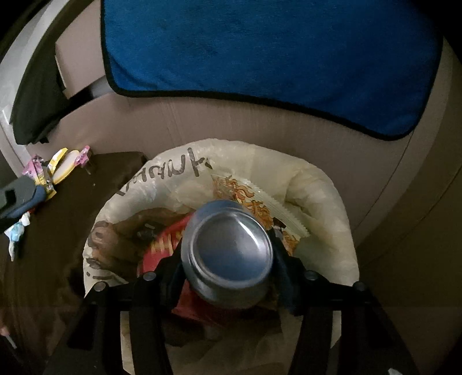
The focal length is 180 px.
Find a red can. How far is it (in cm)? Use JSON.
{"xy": [231, 242], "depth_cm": 9.7}
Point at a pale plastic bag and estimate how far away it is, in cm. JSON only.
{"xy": [318, 185], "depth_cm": 13.4}
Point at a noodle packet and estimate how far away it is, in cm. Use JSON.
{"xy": [260, 208], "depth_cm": 16.0}
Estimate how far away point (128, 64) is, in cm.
13.2
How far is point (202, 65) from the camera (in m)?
0.13
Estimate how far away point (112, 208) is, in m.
0.15
